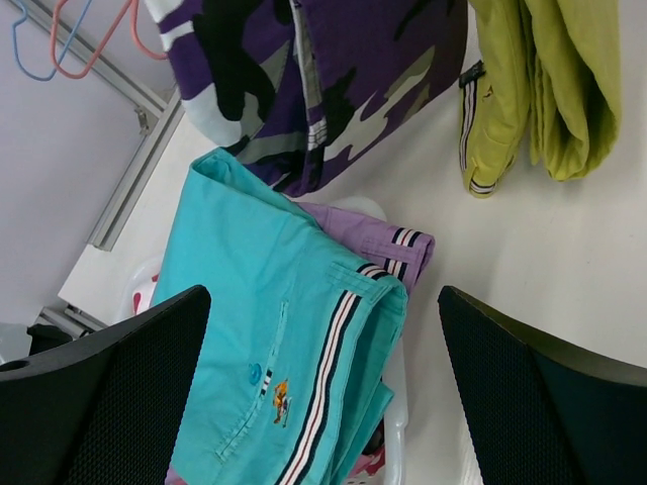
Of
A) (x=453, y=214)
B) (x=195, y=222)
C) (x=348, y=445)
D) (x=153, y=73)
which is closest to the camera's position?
(x=348, y=445)

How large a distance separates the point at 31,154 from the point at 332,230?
0.67 m

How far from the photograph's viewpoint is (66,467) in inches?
2.85

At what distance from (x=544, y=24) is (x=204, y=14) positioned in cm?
18.9

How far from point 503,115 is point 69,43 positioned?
715mm

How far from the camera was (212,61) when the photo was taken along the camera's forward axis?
0.761ft

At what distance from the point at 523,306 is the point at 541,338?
29.9cm

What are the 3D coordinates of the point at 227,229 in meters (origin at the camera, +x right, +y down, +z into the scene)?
(-0.094, -0.014, 0.373)

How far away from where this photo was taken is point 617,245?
1.134 feet

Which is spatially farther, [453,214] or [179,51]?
[453,214]

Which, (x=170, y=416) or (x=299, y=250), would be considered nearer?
(x=170, y=416)

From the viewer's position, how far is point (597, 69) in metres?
0.23

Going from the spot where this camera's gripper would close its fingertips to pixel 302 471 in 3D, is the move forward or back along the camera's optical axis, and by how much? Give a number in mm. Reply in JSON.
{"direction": "forward", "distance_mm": 82}

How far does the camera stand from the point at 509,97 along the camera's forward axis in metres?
0.28

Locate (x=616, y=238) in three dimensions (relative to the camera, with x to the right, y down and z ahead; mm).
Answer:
(257, -5, 348)

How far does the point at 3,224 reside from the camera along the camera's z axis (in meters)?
0.69

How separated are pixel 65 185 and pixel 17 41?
24.9 cm

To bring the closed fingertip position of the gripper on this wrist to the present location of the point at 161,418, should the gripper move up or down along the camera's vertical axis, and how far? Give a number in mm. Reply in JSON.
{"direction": "down", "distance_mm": 31}

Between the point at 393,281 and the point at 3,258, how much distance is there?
0.78m

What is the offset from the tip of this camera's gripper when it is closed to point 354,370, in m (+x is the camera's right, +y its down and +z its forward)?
(0.018, 0.062, 0.100)

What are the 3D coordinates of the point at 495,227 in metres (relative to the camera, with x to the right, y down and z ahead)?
(0.173, -0.018, 0.406)

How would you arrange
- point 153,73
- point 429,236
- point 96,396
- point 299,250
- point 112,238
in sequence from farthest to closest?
point 153,73, point 112,238, point 299,250, point 429,236, point 96,396

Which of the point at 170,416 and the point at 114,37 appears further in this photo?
the point at 114,37

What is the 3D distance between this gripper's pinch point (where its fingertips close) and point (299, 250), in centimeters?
17.0

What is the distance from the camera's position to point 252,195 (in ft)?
1.26

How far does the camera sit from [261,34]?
0.24 metres

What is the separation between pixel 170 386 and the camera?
11.4 centimetres
